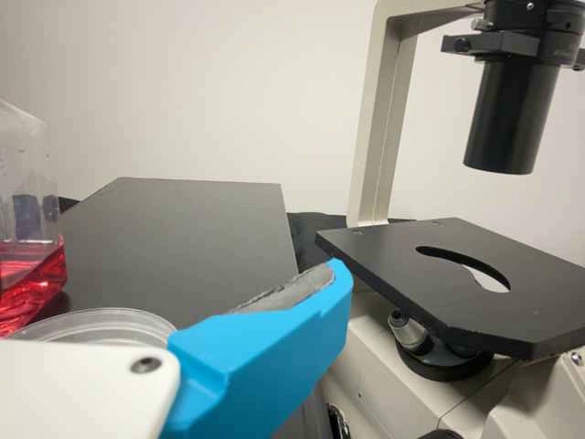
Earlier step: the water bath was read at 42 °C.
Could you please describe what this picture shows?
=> A blue gripper finger is in front of a microscope with a black stage, with a clear round dish and a clear container of red liquid on the left.
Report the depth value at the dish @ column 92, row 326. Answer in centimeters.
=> ~22.4 centimeters.
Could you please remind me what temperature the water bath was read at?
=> 42 °C
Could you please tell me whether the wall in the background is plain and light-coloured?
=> Yes, it is.
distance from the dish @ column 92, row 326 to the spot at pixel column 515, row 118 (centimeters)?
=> ~29.0 centimeters.
